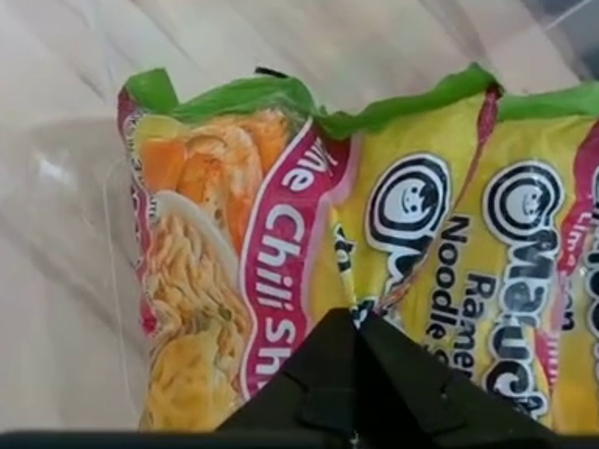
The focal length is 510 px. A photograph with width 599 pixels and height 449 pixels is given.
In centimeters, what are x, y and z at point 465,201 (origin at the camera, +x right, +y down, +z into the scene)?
(4.5, -0.6, 13.6)

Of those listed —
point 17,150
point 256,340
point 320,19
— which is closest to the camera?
point 256,340

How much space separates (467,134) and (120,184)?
128 mm

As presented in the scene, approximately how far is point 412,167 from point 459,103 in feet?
0.077

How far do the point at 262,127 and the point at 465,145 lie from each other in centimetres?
5.2

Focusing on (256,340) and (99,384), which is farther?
(99,384)

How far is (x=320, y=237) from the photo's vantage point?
124 mm

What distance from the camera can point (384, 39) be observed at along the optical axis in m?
0.222

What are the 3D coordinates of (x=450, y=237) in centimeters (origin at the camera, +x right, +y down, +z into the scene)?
(4.1, 0.4, 13.8)

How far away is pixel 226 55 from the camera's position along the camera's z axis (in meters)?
0.204

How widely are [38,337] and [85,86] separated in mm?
95

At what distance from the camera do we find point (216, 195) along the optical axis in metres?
0.128

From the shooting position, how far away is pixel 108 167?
193mm

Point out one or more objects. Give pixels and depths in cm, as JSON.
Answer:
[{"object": "noodle packet", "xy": [435, 259], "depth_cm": 13.9}]

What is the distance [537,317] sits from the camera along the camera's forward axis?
134 millimetres

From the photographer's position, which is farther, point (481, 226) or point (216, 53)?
point (216, 53)

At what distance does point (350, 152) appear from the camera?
132 mm

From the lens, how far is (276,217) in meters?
0.126
